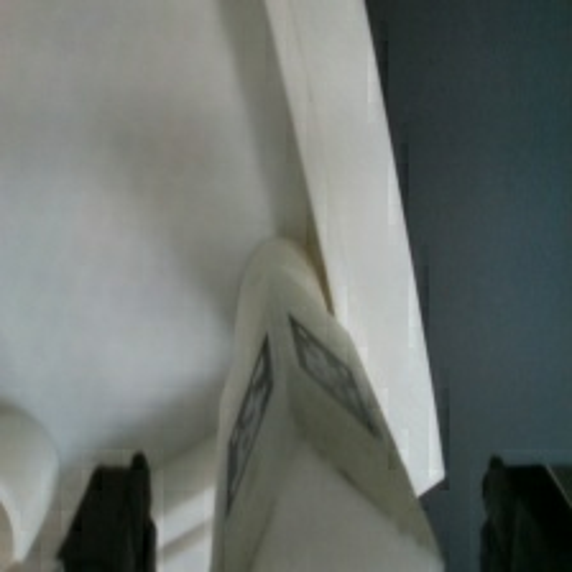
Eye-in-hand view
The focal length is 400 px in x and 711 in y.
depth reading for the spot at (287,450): 2.6 in.
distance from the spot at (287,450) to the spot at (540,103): 5.6 in.
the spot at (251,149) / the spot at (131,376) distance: 2.8 in.
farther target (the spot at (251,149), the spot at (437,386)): The spot at (437,386).
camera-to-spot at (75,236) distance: 6.0 in.
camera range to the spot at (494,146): 6.2 in.
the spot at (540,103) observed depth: 6.2 in.
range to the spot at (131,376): 6.4 in.
